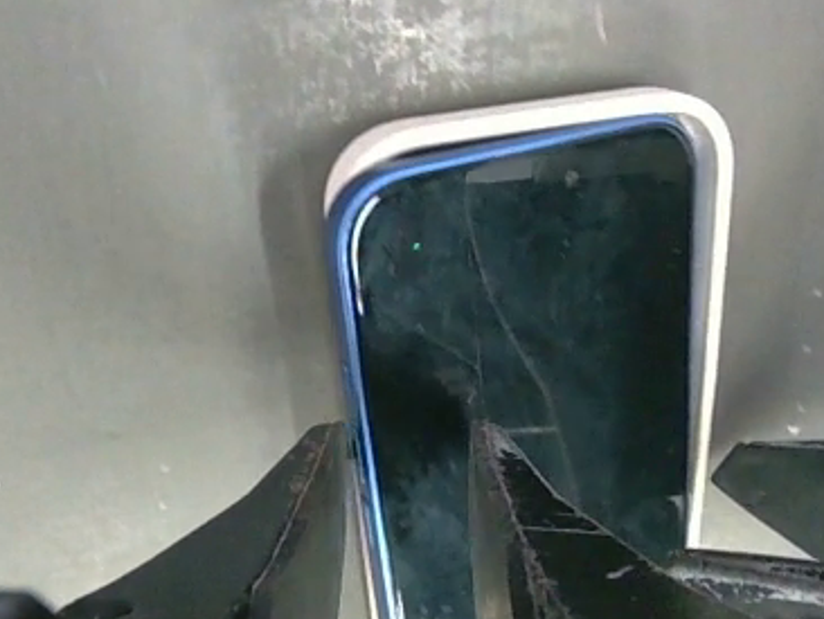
| the phone @ (530, 253) ahead of fingertips along the tool axis | 26 mm |
| L/R of the phone @ (530, 253) w.r.t. gripper | right |
